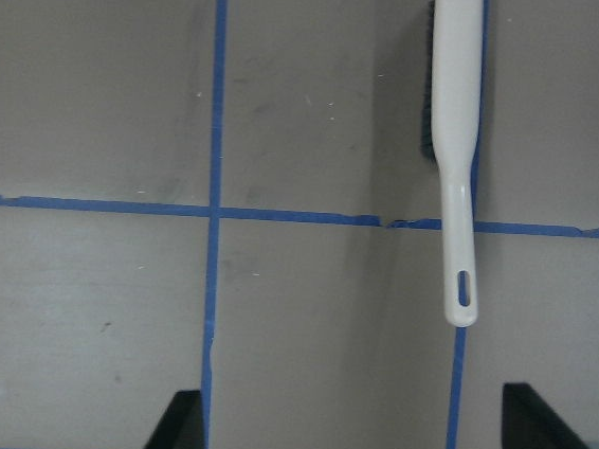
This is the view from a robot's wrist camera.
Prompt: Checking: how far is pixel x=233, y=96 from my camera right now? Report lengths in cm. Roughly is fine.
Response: 44

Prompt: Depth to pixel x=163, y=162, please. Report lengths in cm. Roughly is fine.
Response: 45

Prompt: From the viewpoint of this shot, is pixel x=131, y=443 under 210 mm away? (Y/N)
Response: N

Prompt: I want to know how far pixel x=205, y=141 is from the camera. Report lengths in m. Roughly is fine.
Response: 0.45

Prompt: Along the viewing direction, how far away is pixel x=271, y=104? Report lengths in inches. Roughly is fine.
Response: 18

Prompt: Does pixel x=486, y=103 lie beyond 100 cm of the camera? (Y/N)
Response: N

